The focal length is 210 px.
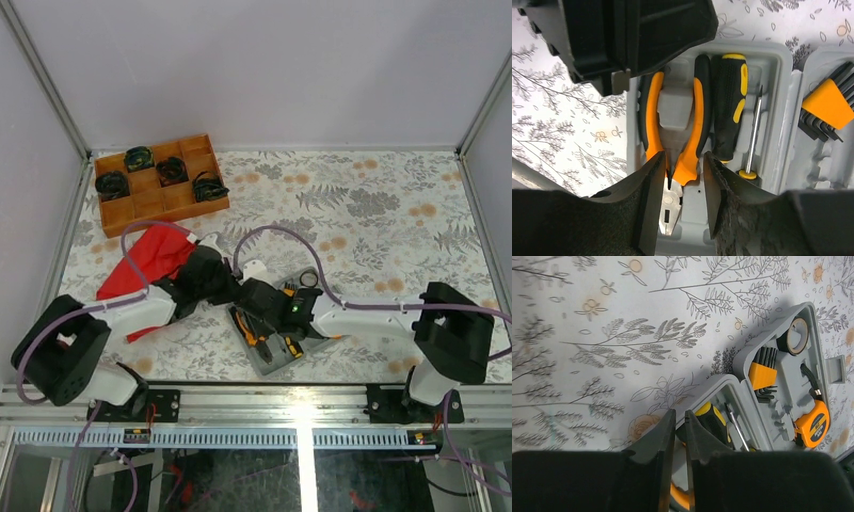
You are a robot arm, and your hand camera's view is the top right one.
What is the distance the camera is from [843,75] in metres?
0.157

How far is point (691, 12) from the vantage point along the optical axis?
0.108 meters

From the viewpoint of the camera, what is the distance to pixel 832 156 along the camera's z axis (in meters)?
0.172

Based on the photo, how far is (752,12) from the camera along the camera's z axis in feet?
0.538

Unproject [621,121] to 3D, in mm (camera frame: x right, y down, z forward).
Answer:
(-58, -8, 193)

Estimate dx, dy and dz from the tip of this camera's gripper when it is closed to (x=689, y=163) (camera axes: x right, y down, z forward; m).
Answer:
(0.004, 0.008, 0.021)

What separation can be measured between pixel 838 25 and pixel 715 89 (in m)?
0.109

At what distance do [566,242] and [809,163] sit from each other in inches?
7.64

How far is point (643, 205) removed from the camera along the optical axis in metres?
0.069

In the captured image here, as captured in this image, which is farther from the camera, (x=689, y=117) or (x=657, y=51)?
(x=689, y=117)

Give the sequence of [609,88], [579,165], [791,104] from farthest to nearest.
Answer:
[579,165], [791,104], [609,88]

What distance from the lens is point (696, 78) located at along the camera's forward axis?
0.160 meters

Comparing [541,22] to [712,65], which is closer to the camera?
[541,22]

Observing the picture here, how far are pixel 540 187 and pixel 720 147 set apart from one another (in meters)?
0.193

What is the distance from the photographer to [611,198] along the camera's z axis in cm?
6.9

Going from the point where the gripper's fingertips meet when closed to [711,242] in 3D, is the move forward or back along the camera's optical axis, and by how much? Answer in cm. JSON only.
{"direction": "back", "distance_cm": 5.2}

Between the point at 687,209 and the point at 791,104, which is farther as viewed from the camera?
the point at 687,209

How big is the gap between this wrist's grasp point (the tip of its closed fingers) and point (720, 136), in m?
0.036

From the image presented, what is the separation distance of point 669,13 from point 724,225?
3.61 inches

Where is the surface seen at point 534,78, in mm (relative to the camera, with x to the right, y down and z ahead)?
(-140, -48, 192)

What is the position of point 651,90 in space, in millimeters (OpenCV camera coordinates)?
(-26, -31, 165)

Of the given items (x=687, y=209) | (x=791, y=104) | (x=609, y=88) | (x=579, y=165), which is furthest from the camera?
(x=579, y=165)

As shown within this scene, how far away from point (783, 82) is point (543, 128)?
0.716 feet

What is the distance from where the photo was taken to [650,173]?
101 mm

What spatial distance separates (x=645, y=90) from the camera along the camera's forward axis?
0.166 meters

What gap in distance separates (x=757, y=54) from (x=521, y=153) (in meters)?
0.240

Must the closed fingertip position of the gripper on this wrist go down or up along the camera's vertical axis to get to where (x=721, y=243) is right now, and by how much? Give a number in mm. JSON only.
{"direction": "down", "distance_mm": 20}
